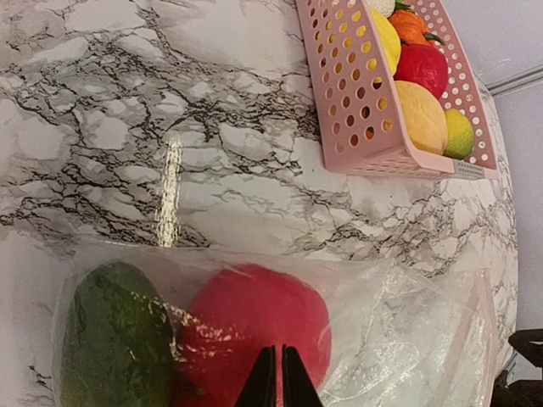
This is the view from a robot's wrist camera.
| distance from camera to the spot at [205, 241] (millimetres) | 169 |
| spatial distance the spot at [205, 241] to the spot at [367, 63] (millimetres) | 156 |
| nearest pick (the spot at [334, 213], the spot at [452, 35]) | spot at [334, 213] |
